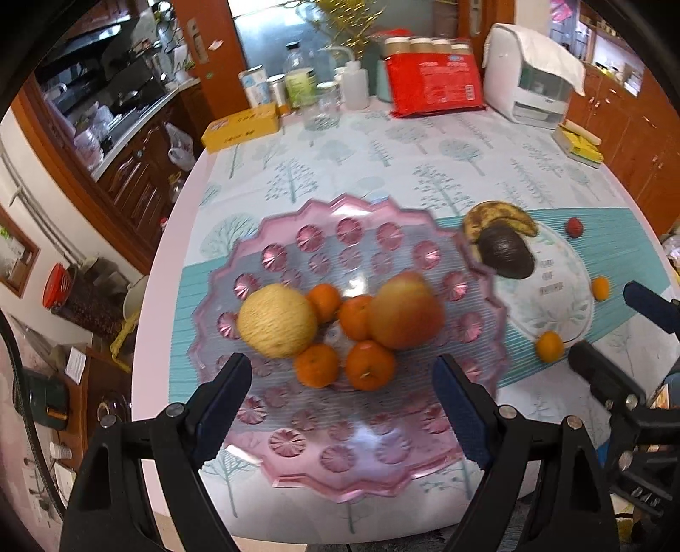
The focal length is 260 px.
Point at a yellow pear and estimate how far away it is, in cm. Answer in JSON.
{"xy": [276, 321], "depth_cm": 19.1}
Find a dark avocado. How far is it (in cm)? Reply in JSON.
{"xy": [508, 253], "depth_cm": 24.3}
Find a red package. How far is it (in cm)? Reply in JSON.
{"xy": [436, 87], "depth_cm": 43.4}
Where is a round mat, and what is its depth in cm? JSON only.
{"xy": [553, 293], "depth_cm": 25.7}
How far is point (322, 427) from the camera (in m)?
0.202
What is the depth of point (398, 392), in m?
0.221
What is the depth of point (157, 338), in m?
0.289
